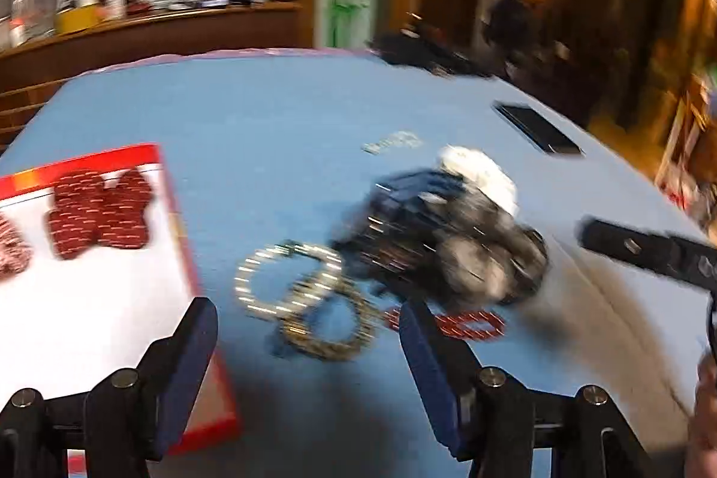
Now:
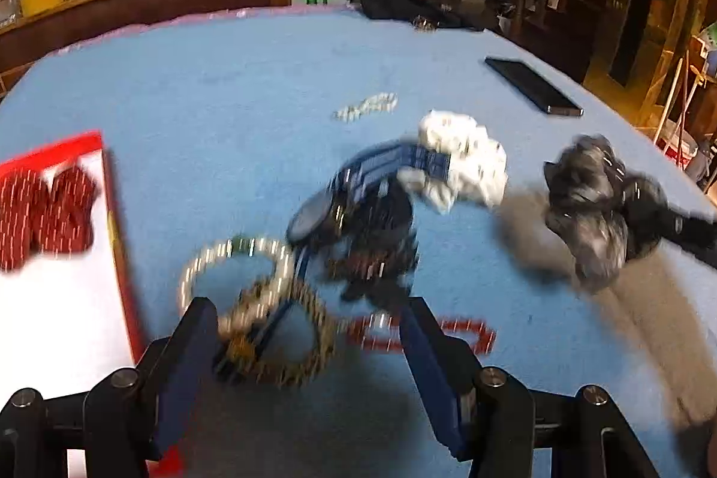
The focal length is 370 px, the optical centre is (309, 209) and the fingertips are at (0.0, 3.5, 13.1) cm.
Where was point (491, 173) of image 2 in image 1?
[502, 201]
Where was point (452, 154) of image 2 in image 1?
[467, 182]
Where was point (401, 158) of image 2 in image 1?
[423, 182]
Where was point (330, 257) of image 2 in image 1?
[368, 258]
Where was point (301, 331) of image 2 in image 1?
[344, 317]
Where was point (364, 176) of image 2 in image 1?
[393, 192]
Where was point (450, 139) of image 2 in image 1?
[465, 169]
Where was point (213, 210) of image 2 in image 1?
[262, 219]
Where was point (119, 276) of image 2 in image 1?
[182, 268]
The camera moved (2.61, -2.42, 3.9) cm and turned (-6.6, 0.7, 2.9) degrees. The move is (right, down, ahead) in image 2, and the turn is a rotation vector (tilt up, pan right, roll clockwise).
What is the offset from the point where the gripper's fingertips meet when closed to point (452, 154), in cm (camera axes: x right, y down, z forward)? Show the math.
Match in image 1: (467, 182)
Lens distortion: small
Without the rotation = (467, 182) rotated by (6.6, -0.7, -2.9) degrees = (462, 131)
Parallax in y = 131 - 154 = -23 px
Pixels from centre = 131 - 209 = -78 px
Depth = (focal length * move down - pixels from centre * move ahead) / parallax = (370 * (-2.42) - (-78) * 3.9) / (-23) = (-895.4 - (-304.2)) / (-23) = -591.2 / (-23) = 25.7 cm
Right of the camera ~ 10.5 cm
Down from the camera ~ -4.1 cm
From the fingertips = (right, down, depth) - fingertips = (10.5, -4.1, 25.7) - (0.0, 3.5, 13.1) = (10.5, -7.6, 12.6) cm
Between the fingers? no
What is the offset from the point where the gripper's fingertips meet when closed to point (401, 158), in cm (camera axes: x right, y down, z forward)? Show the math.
Match in image 1: (423, 182)
Lens distortion: small
Without the rotation = (423, 182) rotated by (6.6, -0.7, -2.9) degrees = (417, 133)
Parallax in y = 133 - 158 = -25 px
Pixels from centre = 133 - 209 = -76 px
Depth = (focal length * move down - pixels from centre * move ahead) / parallax = (370 * (-2.42) - (-76) * 3.9) / (-25) = (-895.4 - (-296.4)) / (-25) = -599 / (-25) = 24.0 cm
Right of the camera ~ 6.1 cm
Down from the camera ~ -3.4 cm
From the fingertips = (right, down, depth) - fingertips = (6.1, -3.4, 24.0) - (0.0, 3.5, 13.1) = (6.1, -6.9, 10.9) cm
Between the fingers? no
